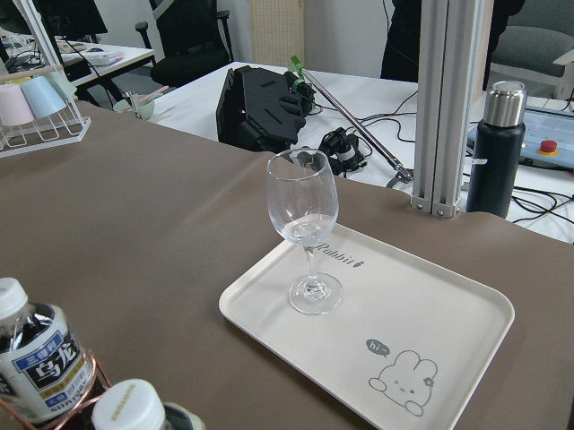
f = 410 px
Q: What's the additional depth of pixel 291,105 compared with pixel 431,208, in cm?
A: Approx. 38.5 cm
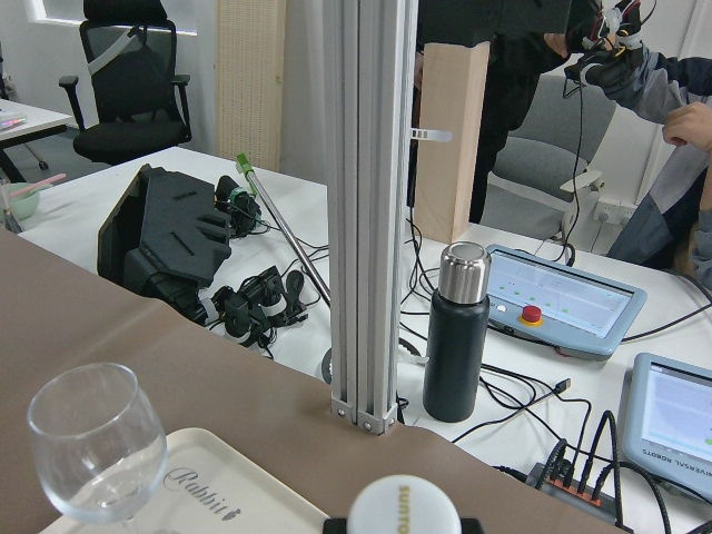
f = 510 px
Q: What's the additional depth of pixel 2,147 compared with pixel 247,241, in cm?
A: Approx. 69.2 cm
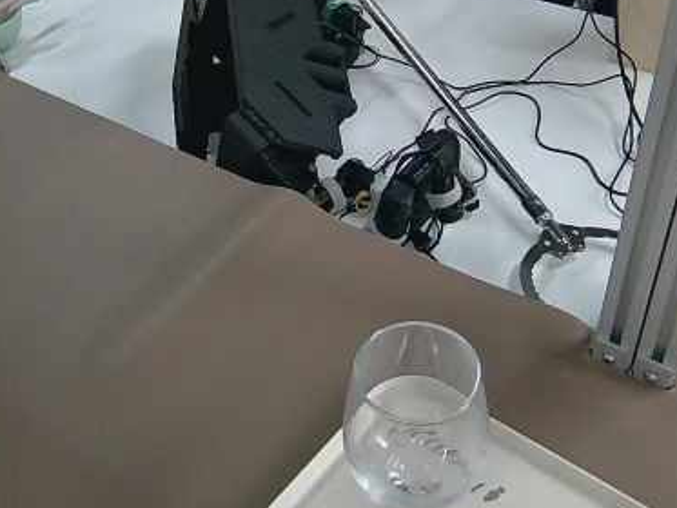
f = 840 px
Q: What's the additional depth of pixel 227,9 compared with pixel 66,407, in cm?
A: Approx. 29.1 cm
